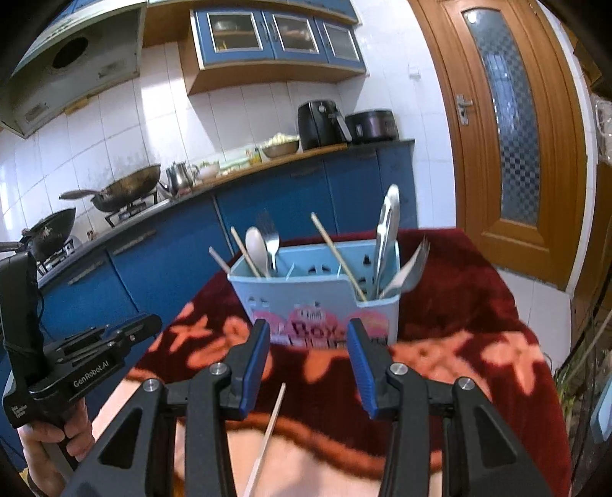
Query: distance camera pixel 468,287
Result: Roughly 27.7 cm from the viewpoint.
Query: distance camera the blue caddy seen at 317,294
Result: Roughly 22.9 cm from the viewpoint.
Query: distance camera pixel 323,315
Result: Roughly 24.4 cm from the viewpoint.
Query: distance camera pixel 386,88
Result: Roughly 112.9 cm from the viewpoint.
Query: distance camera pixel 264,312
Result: Roughly 26.8 cm from the viewpoint.
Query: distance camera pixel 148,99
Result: Roughly 74.1 cm from the viewpoint.
